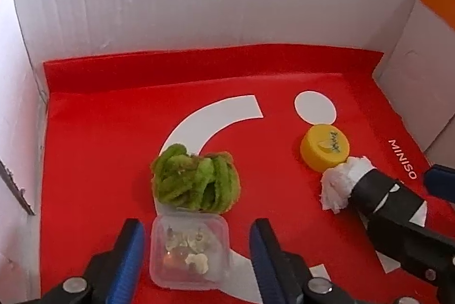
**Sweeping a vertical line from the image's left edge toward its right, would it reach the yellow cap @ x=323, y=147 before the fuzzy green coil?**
no

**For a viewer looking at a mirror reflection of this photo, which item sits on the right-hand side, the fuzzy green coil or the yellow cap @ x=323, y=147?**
the fuzzy green coil

